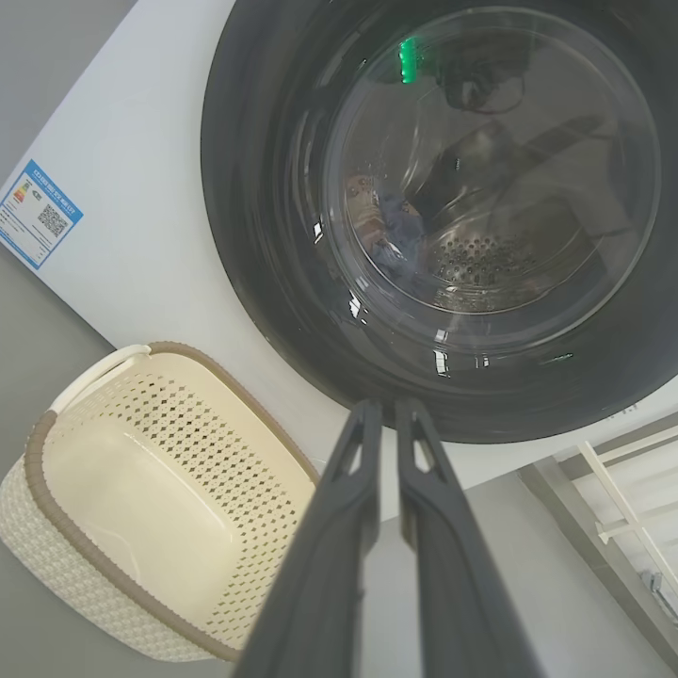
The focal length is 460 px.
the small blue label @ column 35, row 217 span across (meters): 0.071
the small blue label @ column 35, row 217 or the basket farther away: basket
